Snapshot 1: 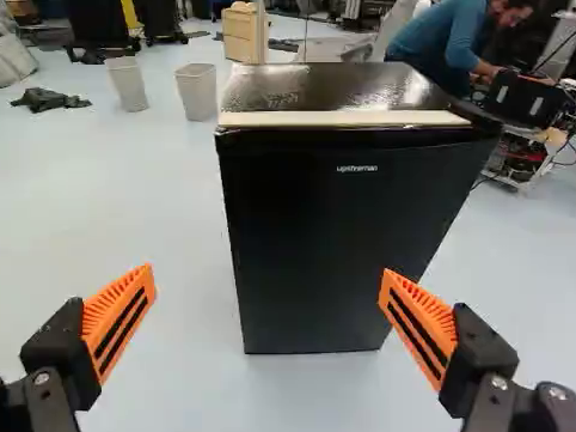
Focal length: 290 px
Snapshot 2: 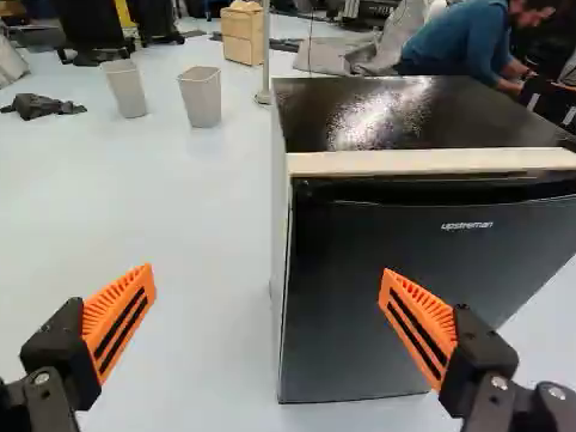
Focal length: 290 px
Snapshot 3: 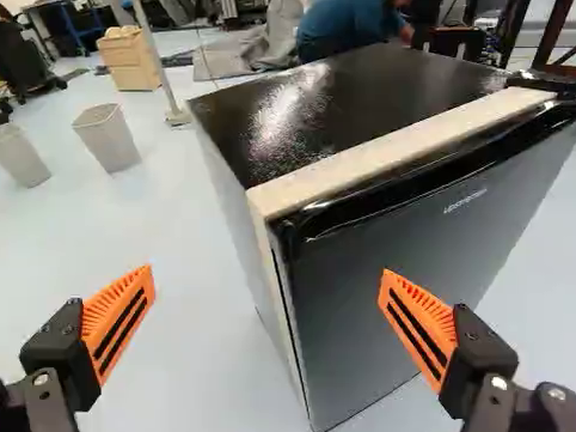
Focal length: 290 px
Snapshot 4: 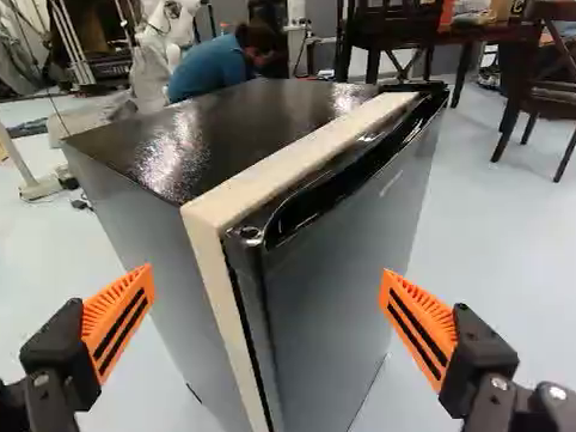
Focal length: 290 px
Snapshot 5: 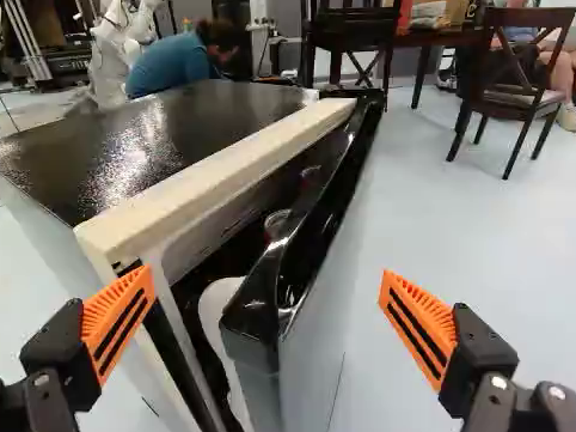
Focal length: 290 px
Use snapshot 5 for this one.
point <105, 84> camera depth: 2730 mm
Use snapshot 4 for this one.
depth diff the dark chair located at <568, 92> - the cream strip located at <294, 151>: 1290 mm
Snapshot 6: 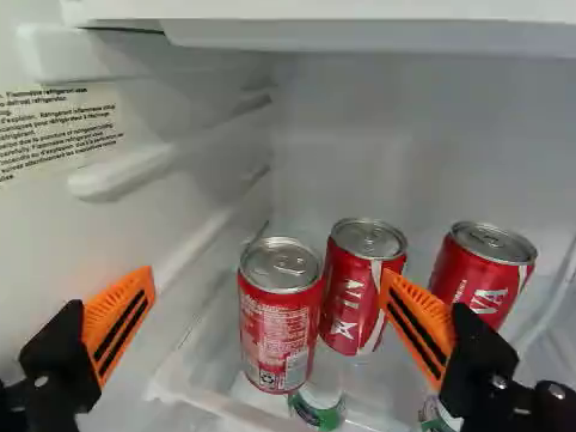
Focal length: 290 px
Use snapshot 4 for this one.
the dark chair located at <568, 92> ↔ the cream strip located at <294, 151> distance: 2088 mm
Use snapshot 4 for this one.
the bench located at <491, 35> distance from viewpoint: 1906 mm
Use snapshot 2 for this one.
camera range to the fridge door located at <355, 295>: 479 mm
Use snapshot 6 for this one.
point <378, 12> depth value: 82 mm
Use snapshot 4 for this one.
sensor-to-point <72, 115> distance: 3301 mm
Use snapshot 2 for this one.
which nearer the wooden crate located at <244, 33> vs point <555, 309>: point <555, 309>
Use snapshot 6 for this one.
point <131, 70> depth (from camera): 142 mm
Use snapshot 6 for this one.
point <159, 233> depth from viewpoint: 189 mm
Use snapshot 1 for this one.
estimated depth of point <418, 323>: 142 mm
